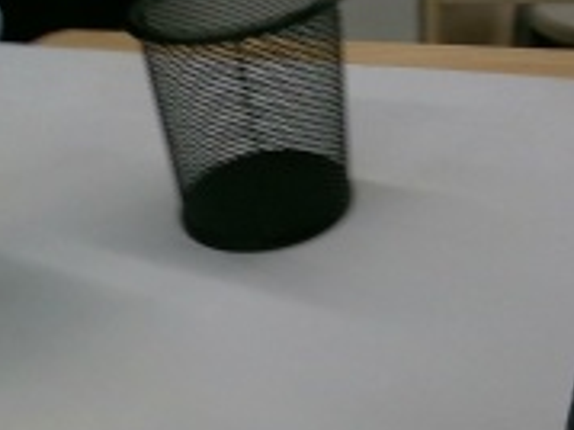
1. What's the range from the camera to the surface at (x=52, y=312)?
Approx. 28.0 cm
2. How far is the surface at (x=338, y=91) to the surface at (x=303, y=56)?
Approx. 3.4 cm
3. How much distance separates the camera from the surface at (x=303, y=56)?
Approx. 26.5 cm
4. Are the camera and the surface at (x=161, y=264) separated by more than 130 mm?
Yep
